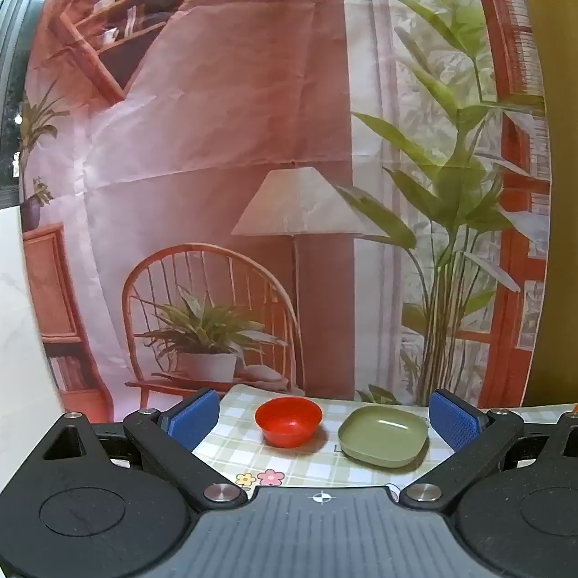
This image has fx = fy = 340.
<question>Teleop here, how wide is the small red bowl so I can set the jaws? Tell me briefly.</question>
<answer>Maybe 112 mm.</answer>
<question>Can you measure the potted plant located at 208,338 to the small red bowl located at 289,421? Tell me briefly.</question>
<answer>About 259 mm, straight-line.</answer>
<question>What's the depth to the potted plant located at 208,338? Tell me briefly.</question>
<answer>712 mm, roughly.</answer>
